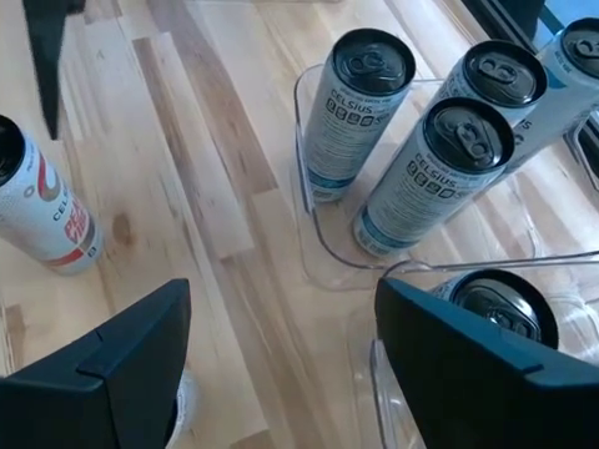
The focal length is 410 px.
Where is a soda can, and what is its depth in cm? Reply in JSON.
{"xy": [456, 151], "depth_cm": 23.3}
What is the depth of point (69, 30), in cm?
46.0
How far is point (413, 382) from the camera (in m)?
0.09
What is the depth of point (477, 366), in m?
0.07
